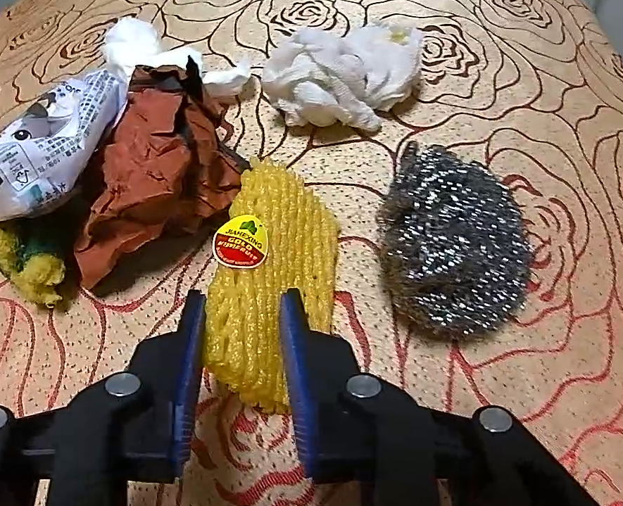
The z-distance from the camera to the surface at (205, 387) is 13.8 cm.
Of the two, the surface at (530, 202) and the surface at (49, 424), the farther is the surface at (530, 202).
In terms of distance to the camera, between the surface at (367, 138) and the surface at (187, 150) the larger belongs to the surface at (367, 138).
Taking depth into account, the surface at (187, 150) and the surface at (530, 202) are 14.9 cm apart.
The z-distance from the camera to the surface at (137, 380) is 7.8 cm.
